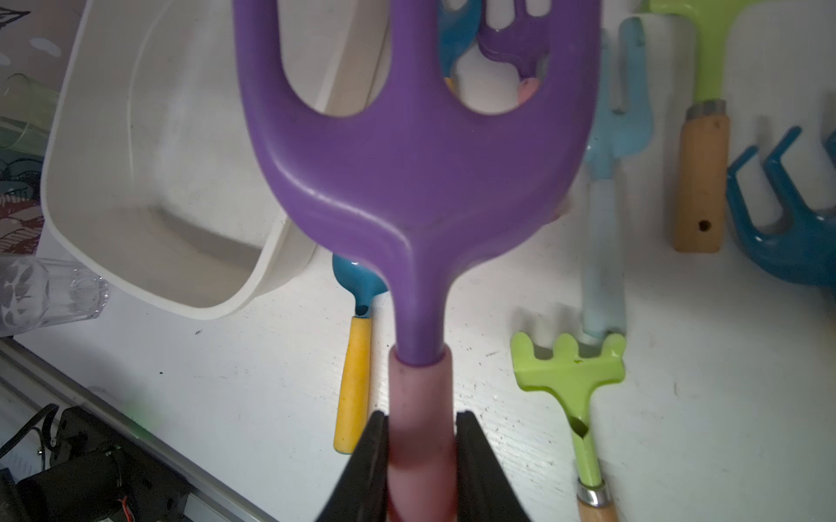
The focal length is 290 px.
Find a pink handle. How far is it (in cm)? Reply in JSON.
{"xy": [425, 426], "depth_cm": 7.5}
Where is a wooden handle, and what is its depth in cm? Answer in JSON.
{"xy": [703, 138], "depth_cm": 18.2}
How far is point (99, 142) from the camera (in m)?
0.284
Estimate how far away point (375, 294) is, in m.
0.256
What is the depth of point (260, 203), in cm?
29.2
